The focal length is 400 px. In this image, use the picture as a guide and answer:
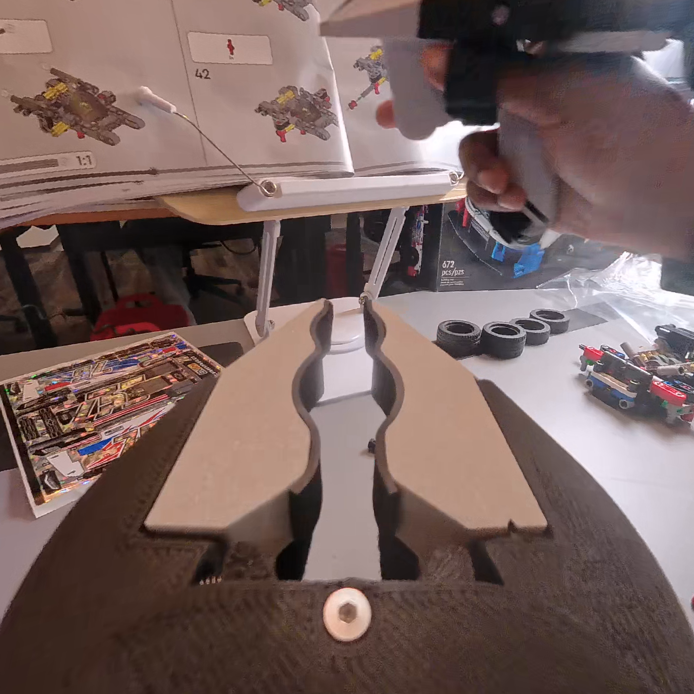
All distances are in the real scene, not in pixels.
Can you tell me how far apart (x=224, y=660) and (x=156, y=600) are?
0.01 meters

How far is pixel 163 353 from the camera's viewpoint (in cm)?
41.1

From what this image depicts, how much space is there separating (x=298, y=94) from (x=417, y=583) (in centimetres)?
32.4

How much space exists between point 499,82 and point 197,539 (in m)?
0.20

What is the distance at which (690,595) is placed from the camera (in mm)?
189

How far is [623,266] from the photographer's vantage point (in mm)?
502

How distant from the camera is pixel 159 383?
361mm

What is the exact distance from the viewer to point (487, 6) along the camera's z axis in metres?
0.15

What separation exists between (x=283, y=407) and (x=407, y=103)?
0.605ft

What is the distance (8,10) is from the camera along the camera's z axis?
0.23 metres

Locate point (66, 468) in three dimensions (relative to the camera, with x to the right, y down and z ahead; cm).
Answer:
(-18.2, 7.9, 26.3)

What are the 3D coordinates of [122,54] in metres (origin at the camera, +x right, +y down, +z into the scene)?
(-0.139, -0.182, 0.248)

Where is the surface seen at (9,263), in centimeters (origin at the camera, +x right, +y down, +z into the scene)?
(-128.5, -31.8, 153.0)

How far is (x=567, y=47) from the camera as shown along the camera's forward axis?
15.5 cm

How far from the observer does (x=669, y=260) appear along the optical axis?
0.614 feet

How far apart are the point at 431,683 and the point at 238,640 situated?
2.3cm

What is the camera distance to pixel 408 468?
2.92 inches

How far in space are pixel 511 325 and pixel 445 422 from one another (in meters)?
0.37
